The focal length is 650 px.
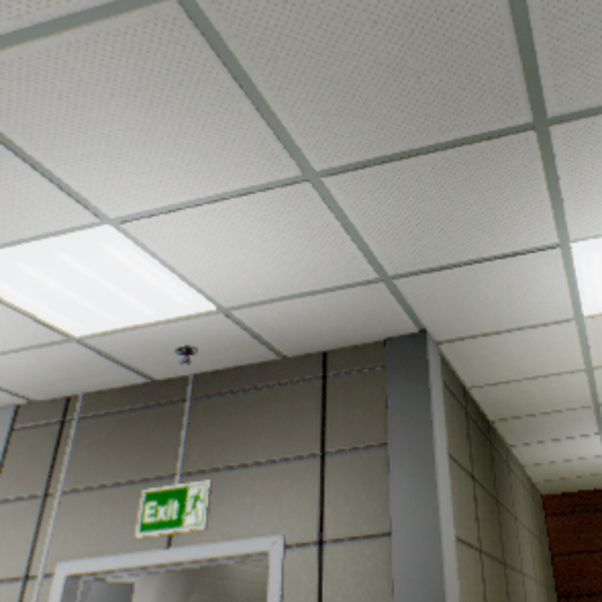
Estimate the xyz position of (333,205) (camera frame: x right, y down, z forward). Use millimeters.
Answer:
(168, -454, 3040)

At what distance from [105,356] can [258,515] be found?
1.44m

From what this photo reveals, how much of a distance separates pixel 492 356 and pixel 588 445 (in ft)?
10.2

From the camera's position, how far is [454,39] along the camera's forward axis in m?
2.10

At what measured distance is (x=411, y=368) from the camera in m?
4.19

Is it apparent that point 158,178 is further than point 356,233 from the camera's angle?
No

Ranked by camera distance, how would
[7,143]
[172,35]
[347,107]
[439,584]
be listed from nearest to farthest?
[172,35] → [347,107] → [7,143] → [439,584]

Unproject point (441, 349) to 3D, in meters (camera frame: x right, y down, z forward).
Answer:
(1.01, 0.33, 4.53)

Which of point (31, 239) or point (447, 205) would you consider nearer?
point (447, 205)

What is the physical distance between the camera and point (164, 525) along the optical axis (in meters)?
4.50

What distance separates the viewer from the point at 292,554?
4081 millimetres

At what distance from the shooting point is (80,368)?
4863 mm

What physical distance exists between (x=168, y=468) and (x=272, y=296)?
1539 millimetres

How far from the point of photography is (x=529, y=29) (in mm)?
2043

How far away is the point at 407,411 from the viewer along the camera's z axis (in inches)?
161

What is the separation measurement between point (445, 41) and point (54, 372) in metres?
3.76

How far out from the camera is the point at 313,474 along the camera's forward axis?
4.23 m

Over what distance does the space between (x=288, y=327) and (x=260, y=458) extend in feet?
2.84

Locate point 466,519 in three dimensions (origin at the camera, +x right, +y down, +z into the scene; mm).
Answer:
(1140, 1450, 4453)

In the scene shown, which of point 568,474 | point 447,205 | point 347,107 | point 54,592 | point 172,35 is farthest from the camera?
point 568,474

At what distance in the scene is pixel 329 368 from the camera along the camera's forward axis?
448 cm

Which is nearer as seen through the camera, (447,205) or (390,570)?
(447,205)

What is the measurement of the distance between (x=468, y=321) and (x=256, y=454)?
5.24ft
